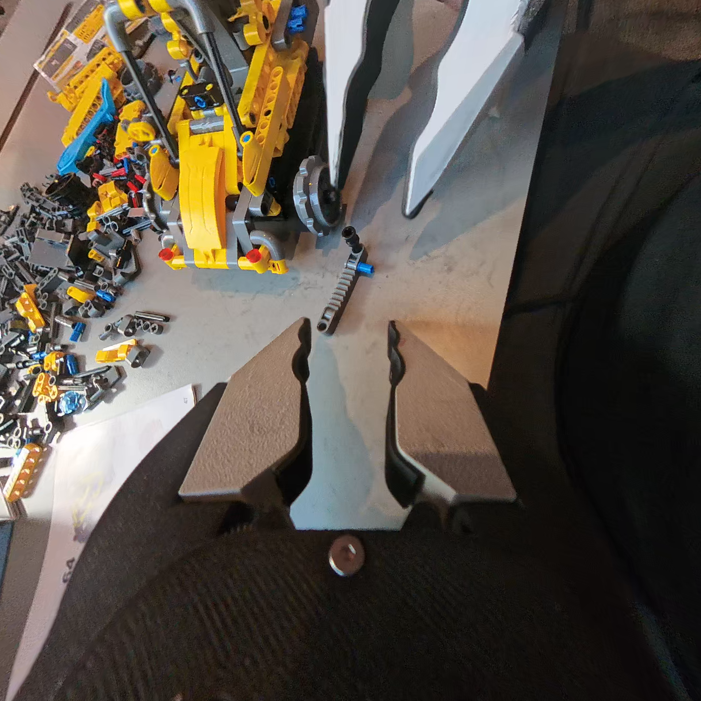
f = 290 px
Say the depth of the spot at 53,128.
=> 13.0in
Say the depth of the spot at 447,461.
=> 2.7in
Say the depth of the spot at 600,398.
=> 6.5in
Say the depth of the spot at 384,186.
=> 7.0in
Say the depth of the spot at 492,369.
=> 9.4in
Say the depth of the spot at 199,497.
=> 2.5in
